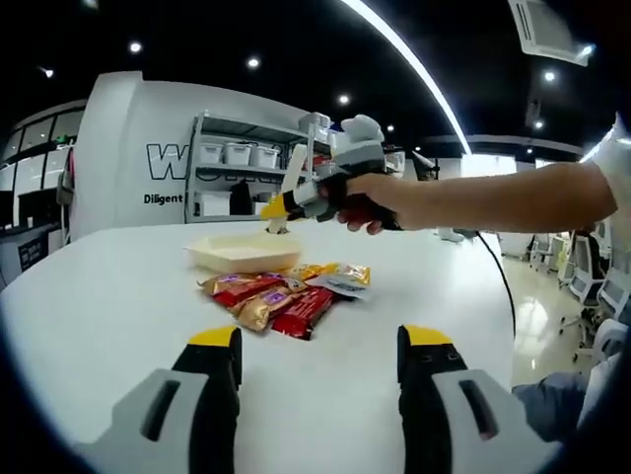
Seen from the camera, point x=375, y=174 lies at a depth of 9in.
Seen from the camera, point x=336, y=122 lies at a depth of 147in.
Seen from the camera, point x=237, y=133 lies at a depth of 93in.
